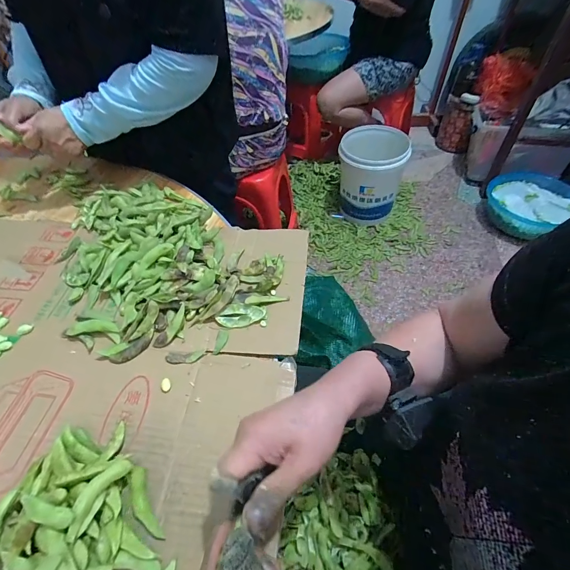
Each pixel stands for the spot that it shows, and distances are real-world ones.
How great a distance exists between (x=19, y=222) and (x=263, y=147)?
2.353 ft

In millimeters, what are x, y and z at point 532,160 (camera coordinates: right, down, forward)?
(1114, -560, 1474)

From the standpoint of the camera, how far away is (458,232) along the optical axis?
1.507 m

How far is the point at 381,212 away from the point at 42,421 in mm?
1493

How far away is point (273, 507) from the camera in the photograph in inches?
9.05

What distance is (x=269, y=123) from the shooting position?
1011mm

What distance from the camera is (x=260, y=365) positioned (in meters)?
0.394

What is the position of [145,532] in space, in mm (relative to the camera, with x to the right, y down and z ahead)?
(-123, 218, 288)

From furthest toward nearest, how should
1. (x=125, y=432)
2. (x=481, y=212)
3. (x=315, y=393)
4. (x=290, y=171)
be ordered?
(x=290, y=171), (x=481, y=212), (x=125, y=432), (x=315, y=393)

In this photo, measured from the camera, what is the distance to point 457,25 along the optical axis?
5.517ft

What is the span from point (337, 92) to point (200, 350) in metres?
1.453

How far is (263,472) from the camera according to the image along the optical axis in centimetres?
25.0

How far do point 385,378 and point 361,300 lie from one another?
1.019 meters

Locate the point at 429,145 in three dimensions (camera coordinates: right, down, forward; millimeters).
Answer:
(879, -851, 1990)

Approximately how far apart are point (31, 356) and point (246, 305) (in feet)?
0.896

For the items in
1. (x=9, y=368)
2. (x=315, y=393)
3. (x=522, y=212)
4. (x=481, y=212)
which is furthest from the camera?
(x=481, y=212)

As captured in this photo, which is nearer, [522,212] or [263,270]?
[263,270]

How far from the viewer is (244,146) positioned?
1030mm

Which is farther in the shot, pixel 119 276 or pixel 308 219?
pixel 308 219

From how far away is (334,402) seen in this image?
0.920 ft

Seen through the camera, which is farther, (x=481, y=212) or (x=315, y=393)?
(x=481, y=212)

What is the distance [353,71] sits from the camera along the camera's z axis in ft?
4.649

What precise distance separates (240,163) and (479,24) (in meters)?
1.625
